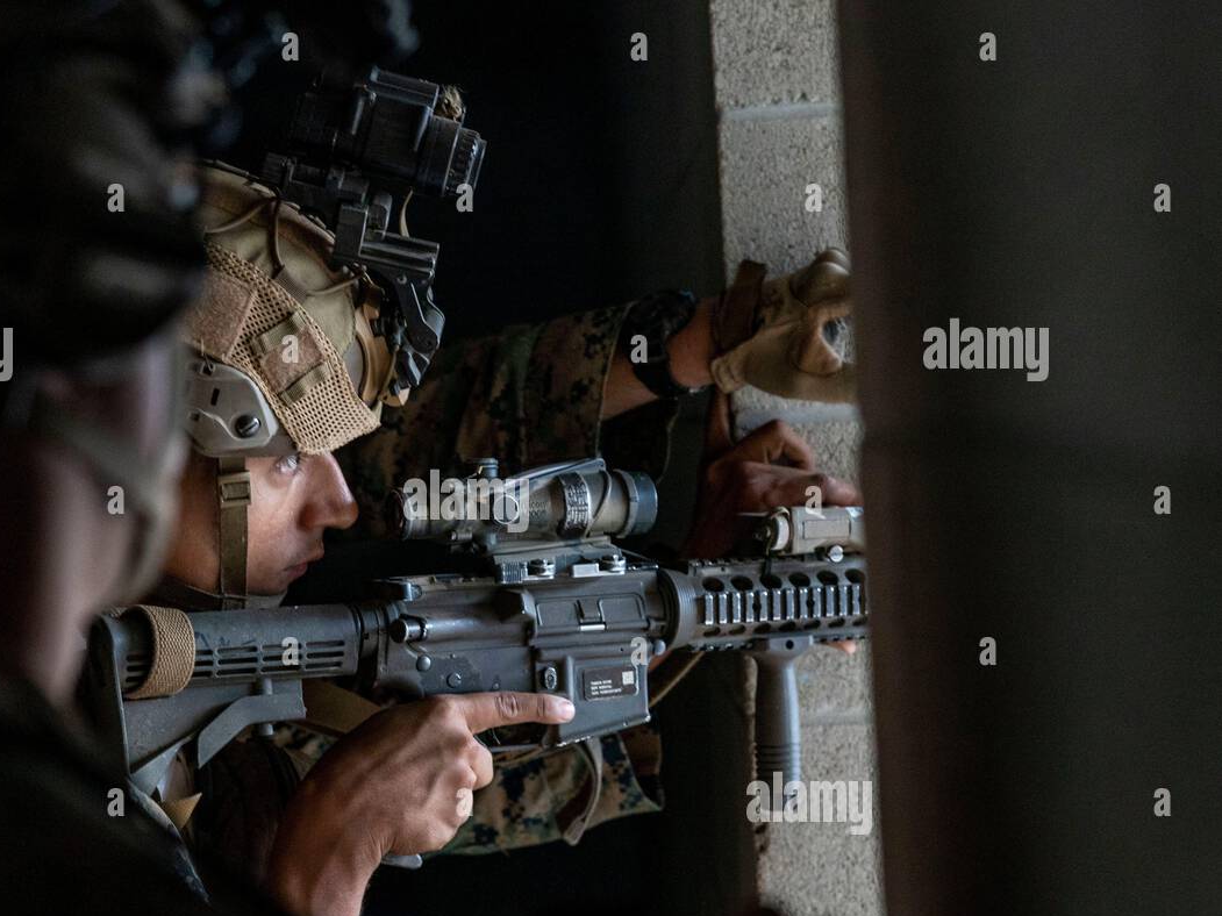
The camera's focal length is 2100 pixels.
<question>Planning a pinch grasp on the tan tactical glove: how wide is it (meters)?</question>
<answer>The width of the tan tactical glove is 0.12 m.</answer>
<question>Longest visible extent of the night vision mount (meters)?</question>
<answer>The true length of the night vision mount, not its pixel size, is 0.20 m.</answer>
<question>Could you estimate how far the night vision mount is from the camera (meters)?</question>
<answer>The depth of the night vision mount is 1.37 m.</answer>
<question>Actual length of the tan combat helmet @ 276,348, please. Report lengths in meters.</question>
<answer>The maximum extent of the tan combat helmet @ 276,348 is roughly 0.27 m.</answer>
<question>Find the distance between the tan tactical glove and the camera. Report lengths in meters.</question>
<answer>The depth of the tan tactical glove is 1.57 m.</answer>
